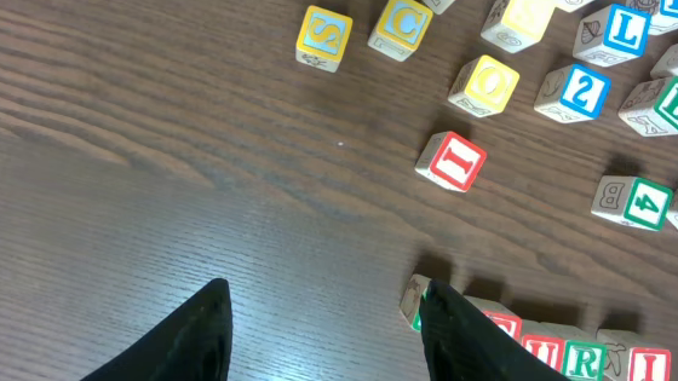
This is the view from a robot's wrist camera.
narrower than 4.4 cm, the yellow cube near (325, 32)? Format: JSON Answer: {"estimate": true}
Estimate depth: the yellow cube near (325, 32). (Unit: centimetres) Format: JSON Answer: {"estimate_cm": 24.8}
